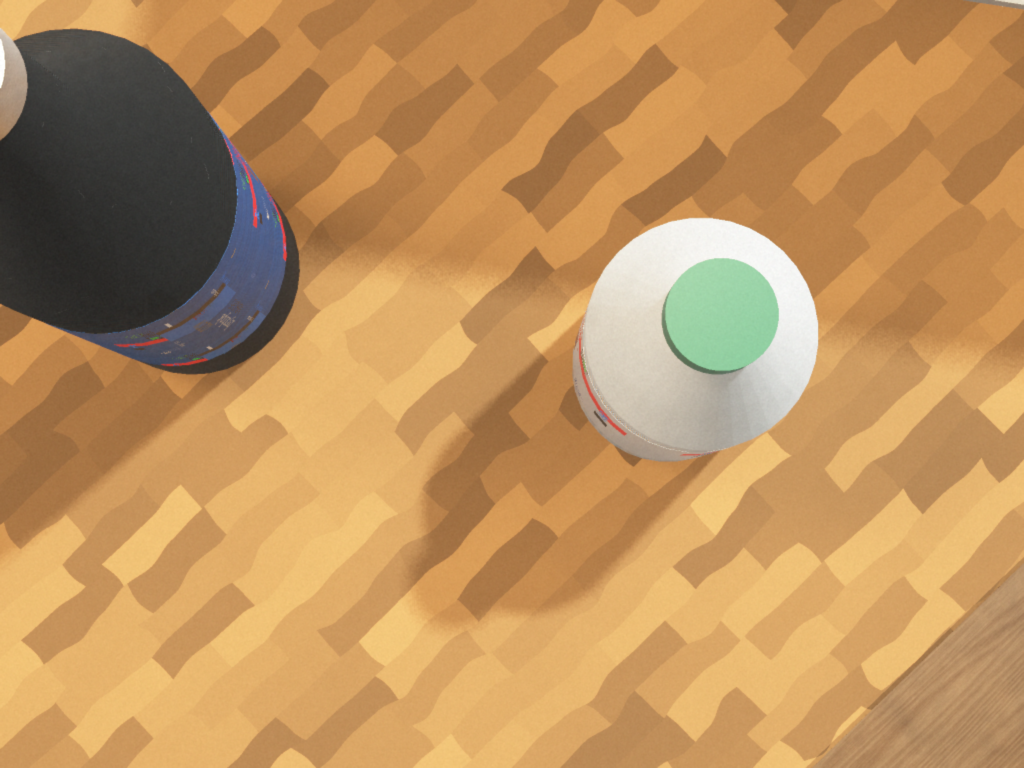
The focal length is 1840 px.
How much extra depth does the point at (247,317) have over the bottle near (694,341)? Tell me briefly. The point at (247,317) is 107 millimetres farther back.
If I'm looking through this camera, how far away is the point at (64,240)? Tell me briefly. The point at (64,240) sits about 439 millimetres away.
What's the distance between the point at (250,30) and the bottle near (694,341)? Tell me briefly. Straight line: 259 millimetres.
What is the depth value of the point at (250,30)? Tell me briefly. About 666 millimetres.
